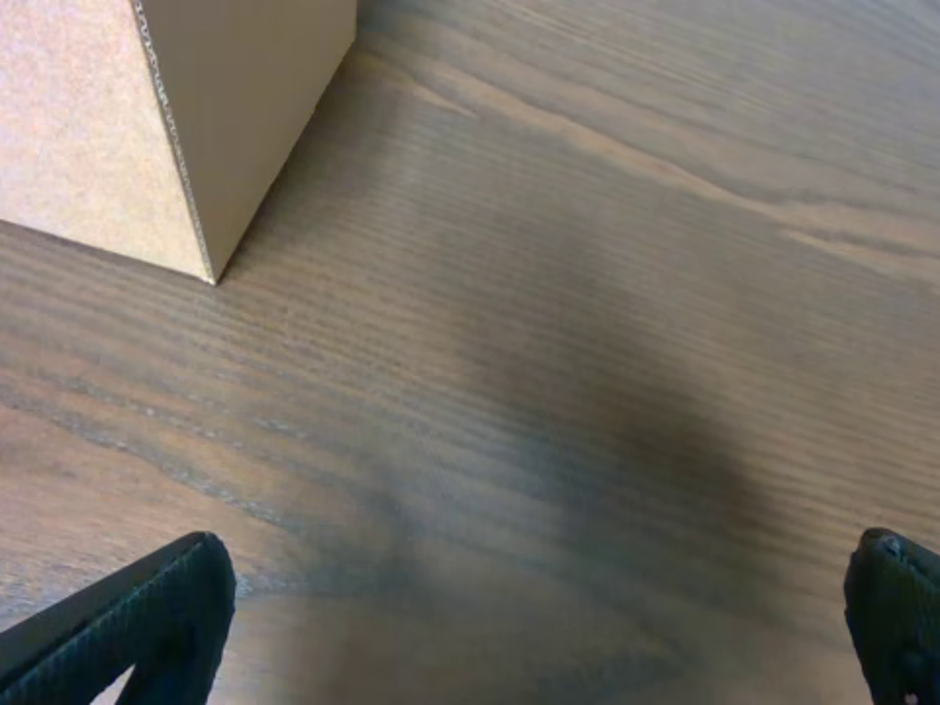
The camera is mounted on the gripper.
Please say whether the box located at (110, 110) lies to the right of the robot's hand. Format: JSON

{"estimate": false}

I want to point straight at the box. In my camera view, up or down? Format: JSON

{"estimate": "up"}

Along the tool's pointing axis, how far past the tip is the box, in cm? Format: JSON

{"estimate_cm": 7.8}

